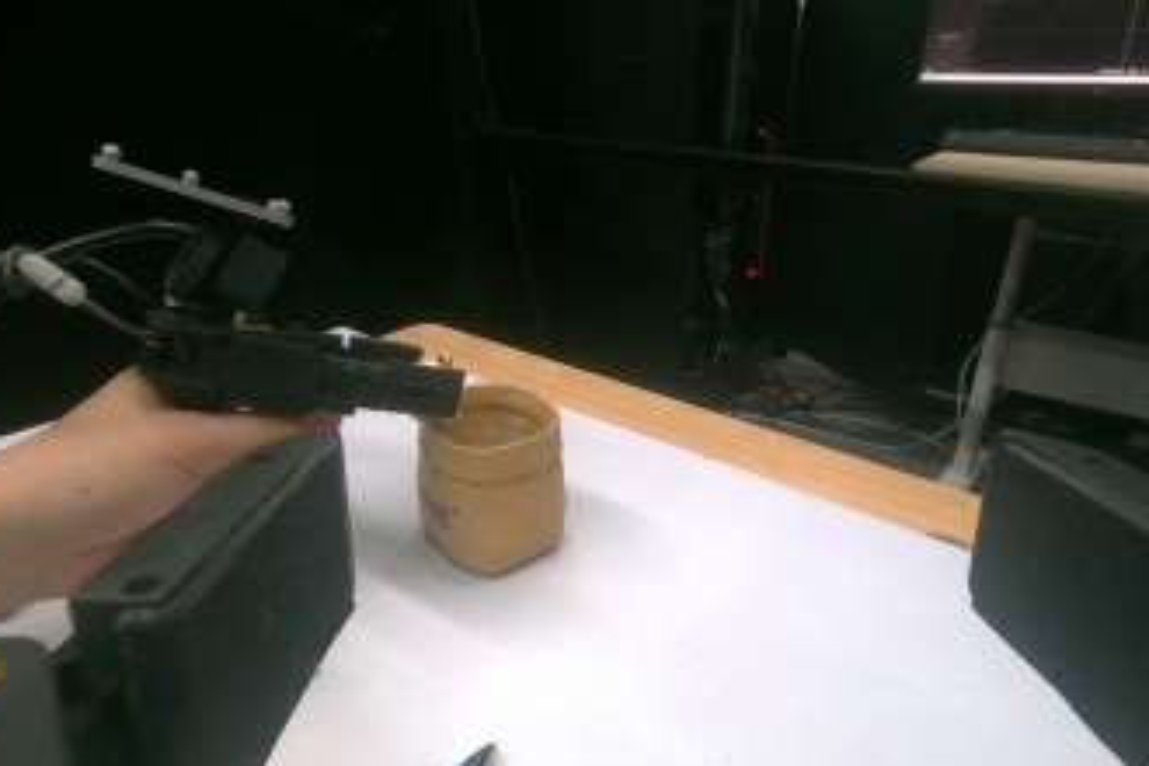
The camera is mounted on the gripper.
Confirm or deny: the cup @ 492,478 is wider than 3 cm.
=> Yes
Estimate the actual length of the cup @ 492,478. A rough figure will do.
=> 10 cm
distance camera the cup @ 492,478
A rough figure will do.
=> 37 cm
